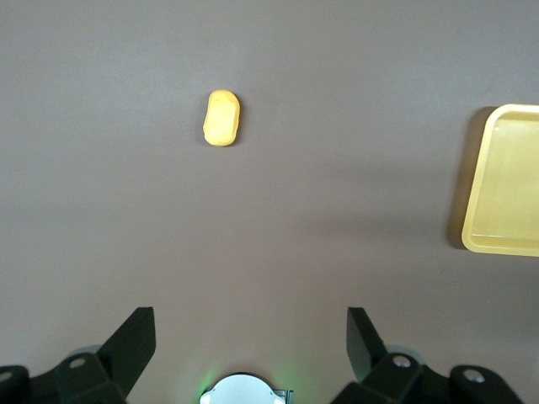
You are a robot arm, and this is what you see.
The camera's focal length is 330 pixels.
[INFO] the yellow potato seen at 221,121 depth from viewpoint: 21.1 inches
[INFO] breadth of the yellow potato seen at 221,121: 2.1 inches
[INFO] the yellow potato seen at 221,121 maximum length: 3.5 inches
